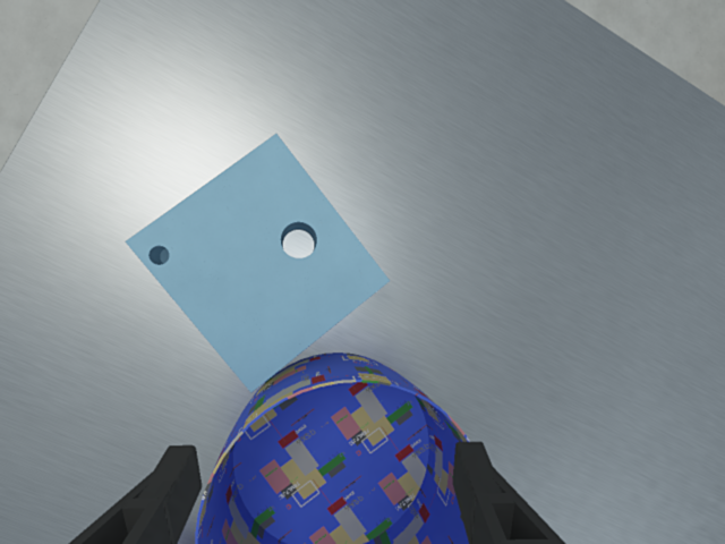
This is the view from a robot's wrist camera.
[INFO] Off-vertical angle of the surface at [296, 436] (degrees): 90
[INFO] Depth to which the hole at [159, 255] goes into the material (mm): 28
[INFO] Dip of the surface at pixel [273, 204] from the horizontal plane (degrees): 0
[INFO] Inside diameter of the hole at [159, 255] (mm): 15
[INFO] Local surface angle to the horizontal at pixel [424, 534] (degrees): 87
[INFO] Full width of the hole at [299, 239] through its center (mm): 30
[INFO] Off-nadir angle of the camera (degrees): 9
